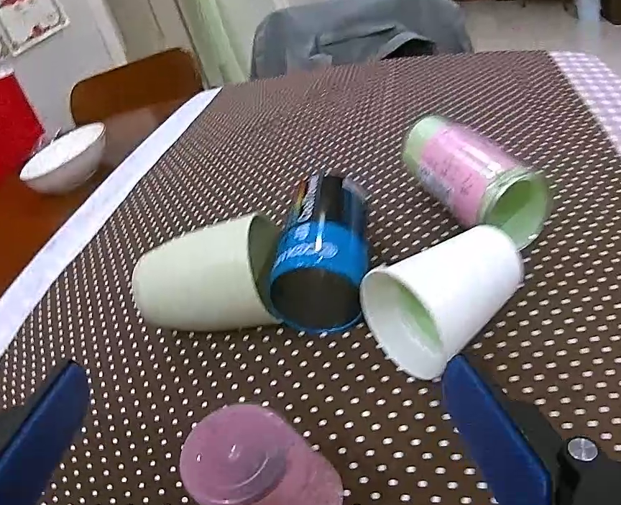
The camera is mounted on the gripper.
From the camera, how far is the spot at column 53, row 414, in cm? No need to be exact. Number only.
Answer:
8
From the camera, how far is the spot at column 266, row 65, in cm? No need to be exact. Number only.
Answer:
99
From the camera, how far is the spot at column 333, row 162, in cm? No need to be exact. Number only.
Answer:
48
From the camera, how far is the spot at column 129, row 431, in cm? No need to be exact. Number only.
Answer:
27
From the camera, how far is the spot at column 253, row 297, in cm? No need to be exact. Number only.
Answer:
28
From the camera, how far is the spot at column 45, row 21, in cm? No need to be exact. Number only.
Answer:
112
